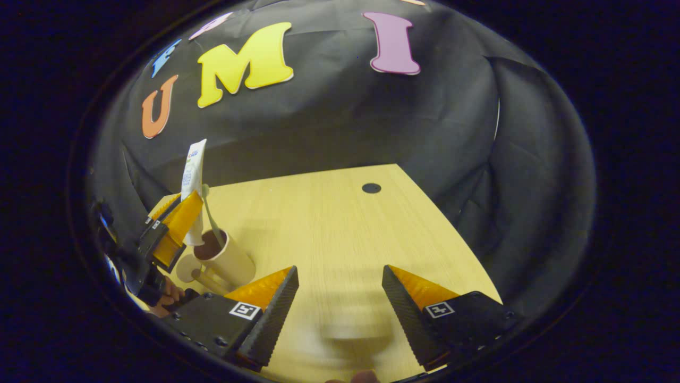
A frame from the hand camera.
closer: the cup at (x=223, y=258) or pixel (x=319, y=169): the cup at (x=223, y=258)
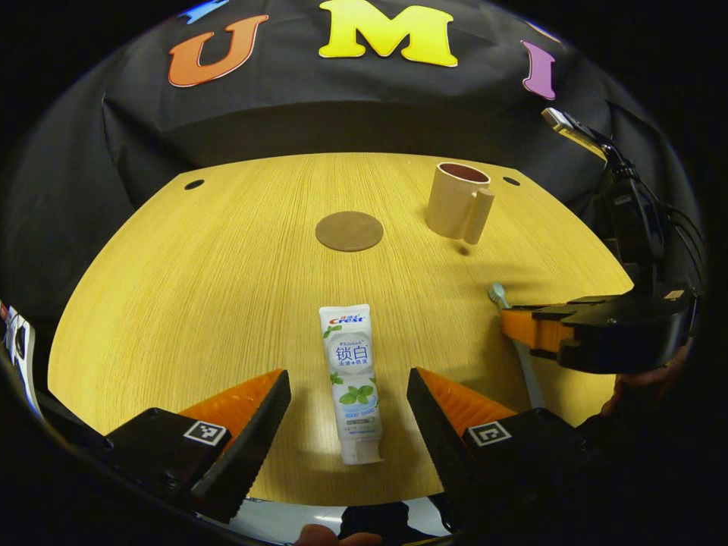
closer: pixel (x=289, y=337) or the round coaster at (x=349, y=230): pixel (x=289, y=337)
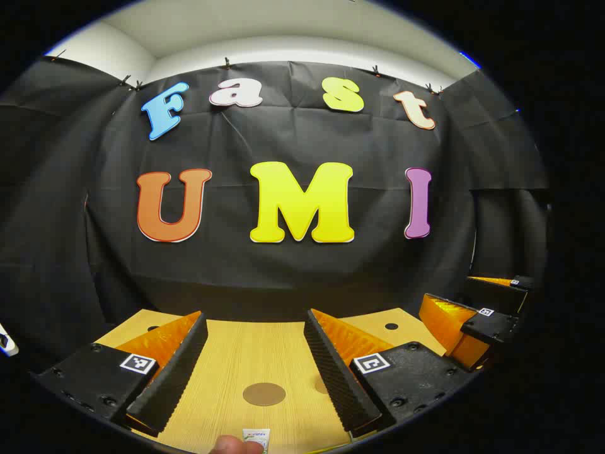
closer: the desktop at (x=249, y=353) or pixel (x=227, y=301): the desktop at (x=249, y=353)
